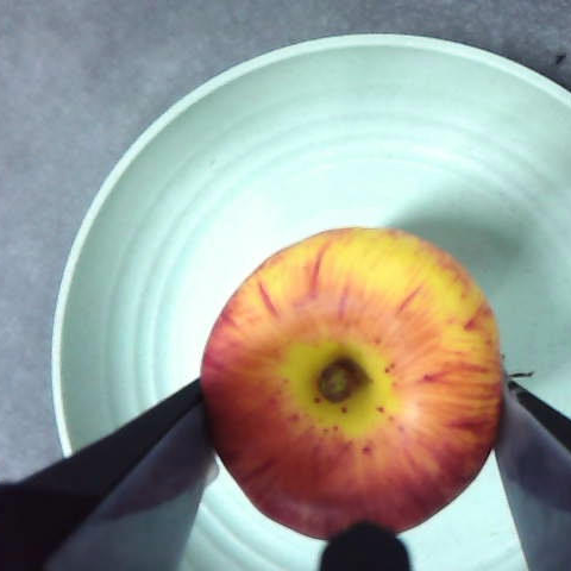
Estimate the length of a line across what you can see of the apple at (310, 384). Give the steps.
Actual size ≈ 6.2 cm
Opposite edges: (204, 392), (501, 371)
Size in the image = √((501 - 204)² + (392 - 371)²) = 298 px
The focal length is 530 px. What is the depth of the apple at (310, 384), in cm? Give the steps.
Depth = focal length · actual size / size in the image = 530 · 6.2 / 298 = 11.0 cm
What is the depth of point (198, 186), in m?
0.187
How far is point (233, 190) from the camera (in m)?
0.189
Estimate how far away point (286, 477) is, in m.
0.108
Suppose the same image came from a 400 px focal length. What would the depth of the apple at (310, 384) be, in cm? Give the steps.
Depth = focal length · actual size / size in the image = 400 · 6.2 / 298 = 8.3 cm
